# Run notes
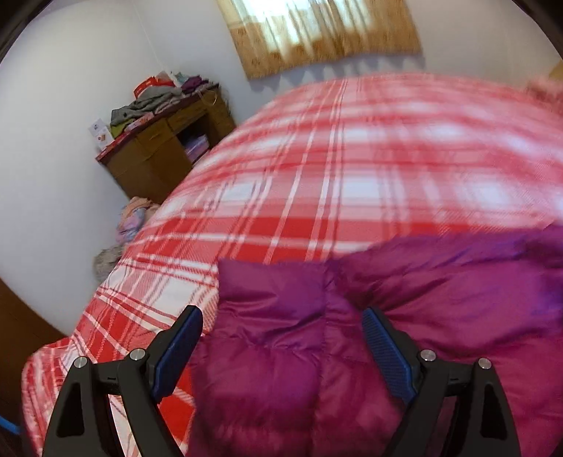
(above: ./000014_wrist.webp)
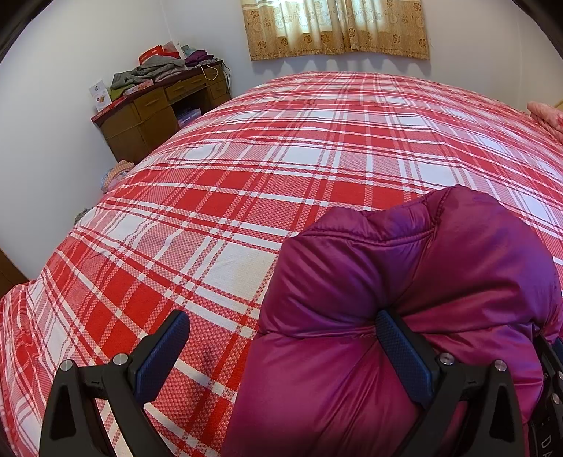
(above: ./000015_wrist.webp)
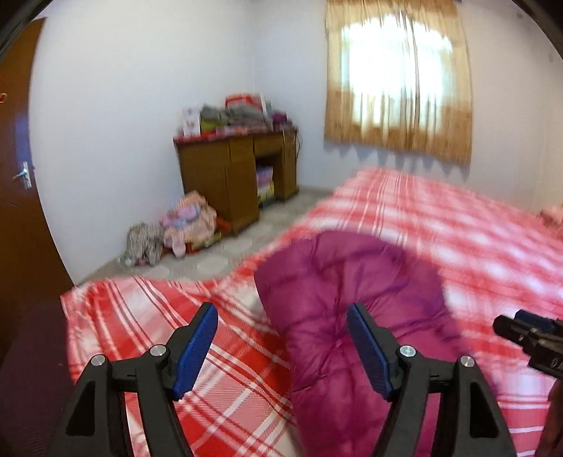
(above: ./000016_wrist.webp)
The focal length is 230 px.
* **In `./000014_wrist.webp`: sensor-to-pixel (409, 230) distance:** 18.4 centimetres
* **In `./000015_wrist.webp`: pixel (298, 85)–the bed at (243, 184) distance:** 59.8 centimetres
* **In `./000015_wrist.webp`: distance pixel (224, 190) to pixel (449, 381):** 25.1 centimetres
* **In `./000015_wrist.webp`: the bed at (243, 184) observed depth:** 25.0 centimetres
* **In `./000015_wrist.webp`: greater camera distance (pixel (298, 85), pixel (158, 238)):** pixel (298, 85)
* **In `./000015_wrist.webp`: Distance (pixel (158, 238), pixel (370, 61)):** 199.9 centimetres
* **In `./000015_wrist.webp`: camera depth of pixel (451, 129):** 29.1 centimetres
